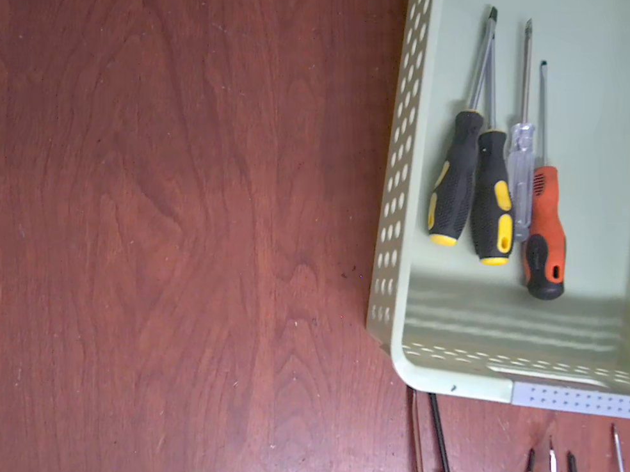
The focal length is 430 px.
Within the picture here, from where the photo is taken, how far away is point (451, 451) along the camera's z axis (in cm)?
28.7

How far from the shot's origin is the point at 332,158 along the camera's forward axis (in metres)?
0.29

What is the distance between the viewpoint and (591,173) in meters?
0.31

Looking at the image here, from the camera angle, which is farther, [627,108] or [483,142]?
[627,108]

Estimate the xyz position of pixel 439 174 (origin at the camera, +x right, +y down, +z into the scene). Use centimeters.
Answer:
(8.7, -3.9, 29.8)

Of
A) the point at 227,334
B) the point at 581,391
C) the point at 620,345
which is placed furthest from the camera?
the point at 620,345

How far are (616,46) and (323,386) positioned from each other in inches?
12.63

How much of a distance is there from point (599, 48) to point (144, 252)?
35.3 cm

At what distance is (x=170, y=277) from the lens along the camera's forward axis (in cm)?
27.3

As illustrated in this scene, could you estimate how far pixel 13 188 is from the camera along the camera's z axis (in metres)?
0.27

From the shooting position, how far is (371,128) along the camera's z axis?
11.67 inches

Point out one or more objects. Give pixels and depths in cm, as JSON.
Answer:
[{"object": "pale green bin", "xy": [578, 404], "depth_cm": 21.3}]

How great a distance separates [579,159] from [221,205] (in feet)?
0.85

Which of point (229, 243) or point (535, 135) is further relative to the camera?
point (535, 135)

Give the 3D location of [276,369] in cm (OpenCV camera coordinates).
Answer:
(-2.5, 8.2, 27.7)

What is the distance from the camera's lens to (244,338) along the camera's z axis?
0.906 feet

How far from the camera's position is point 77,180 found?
0.27 metres

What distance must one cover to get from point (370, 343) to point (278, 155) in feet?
0.43
